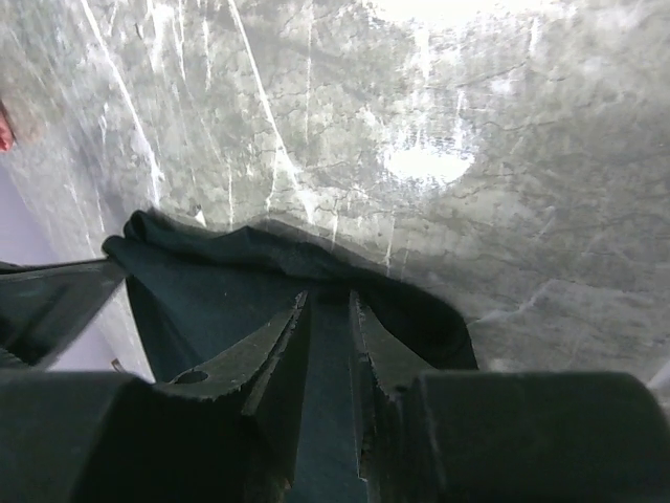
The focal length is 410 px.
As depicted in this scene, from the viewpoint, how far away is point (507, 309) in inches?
4.56

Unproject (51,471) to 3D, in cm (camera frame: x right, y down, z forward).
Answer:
(-2.1, 1.6, 2.9)

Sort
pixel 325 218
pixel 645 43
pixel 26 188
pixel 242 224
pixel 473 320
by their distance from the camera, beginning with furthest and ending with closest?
1. pixel 26 188
2. pixel 242 224
3. pixel 325 218
4. pixel 473 320
5. pixel 645 43

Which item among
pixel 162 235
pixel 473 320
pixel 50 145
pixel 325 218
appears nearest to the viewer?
pixel 473 320

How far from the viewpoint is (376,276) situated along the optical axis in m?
0.145

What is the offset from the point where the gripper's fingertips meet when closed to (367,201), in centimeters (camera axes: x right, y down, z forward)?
(1.3, -3.4, -1.8)

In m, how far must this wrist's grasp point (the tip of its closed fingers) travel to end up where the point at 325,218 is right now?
0.030

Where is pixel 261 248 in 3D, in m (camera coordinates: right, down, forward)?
(-0.036, 0.000, 0.178)

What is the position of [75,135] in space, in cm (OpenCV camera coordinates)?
(-18.9, -8.0, 28.7)

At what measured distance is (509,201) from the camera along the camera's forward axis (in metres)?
0.100

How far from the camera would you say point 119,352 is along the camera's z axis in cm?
66.0

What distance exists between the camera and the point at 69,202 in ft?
1.300

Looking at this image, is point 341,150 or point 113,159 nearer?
point 341,150

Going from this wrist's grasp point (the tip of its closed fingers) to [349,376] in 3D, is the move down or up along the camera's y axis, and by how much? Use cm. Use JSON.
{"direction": "down", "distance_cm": 3.3}

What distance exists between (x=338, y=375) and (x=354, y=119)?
4.01 inches

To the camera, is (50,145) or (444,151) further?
(50,145)

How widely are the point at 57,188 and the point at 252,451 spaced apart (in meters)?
0.436

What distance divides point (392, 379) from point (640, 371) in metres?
0.069

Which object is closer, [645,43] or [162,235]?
[645,43]

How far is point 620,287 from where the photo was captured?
9.2cm

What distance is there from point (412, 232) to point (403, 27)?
55 millimetres

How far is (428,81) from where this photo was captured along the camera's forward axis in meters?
0.098

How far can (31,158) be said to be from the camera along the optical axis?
1.346 ft

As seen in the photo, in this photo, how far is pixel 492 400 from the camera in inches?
1.26

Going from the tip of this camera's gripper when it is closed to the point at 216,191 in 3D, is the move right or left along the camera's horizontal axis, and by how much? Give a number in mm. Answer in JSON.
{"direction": "left", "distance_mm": 54}

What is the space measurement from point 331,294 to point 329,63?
80mm

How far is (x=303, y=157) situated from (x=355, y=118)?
2.9cm
